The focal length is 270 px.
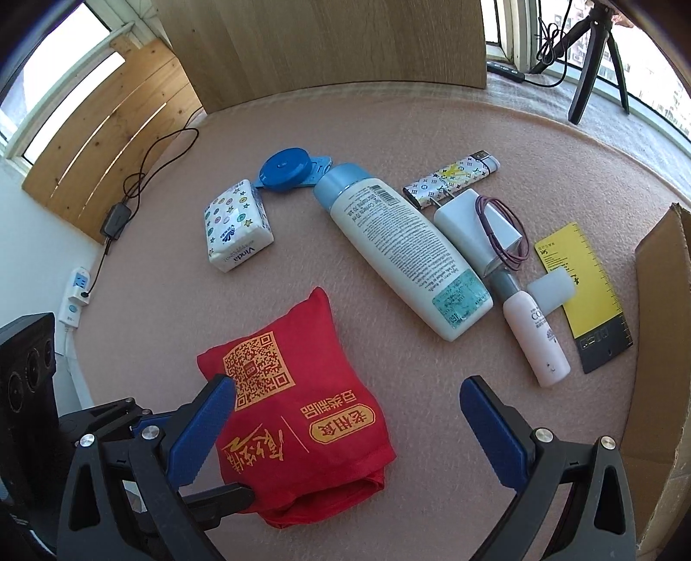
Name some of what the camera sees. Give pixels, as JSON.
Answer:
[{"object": "cardboard box", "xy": [661, 345]}]

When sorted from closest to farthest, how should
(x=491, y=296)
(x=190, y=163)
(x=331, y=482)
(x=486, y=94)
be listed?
1. (x=331, y=482)
2. (x=491, y=296)
3. (x=486, y=94)
4. (x=190, y=163)

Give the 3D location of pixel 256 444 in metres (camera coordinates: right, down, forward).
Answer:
(-0.044, 0.070, 0.111)

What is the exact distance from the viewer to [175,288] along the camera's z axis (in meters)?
0.236

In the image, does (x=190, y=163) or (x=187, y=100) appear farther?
(x=187, y=100)

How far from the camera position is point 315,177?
8.53 inches

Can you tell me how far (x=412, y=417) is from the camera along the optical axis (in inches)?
5.33

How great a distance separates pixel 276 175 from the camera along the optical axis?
21.3cm

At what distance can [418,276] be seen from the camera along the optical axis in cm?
13.7

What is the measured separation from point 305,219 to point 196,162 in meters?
0.288

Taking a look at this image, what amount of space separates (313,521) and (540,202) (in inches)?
10.05

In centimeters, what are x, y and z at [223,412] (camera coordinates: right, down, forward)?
(-5.1, 4.6, 9.4)

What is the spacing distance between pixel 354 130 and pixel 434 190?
0.129 metres

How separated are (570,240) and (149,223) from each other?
19.77 inches

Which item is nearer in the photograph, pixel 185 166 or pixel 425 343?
pixel 425 343

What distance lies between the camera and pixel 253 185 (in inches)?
8.78

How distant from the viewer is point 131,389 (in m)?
0.215

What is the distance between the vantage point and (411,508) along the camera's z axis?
11.5 cm
